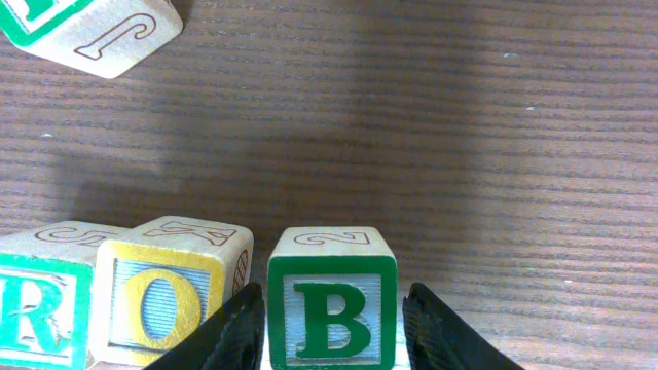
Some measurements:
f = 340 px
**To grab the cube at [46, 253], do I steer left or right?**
left

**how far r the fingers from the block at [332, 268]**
0.023 m

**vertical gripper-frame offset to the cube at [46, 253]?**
up by 0.024 m

